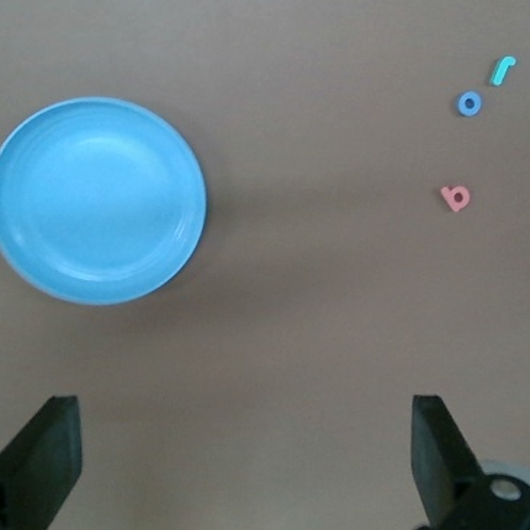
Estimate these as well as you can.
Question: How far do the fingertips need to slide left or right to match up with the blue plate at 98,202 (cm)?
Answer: Left 17.0 centimeters.

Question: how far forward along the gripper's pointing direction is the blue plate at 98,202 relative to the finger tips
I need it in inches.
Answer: 15.1 inches.

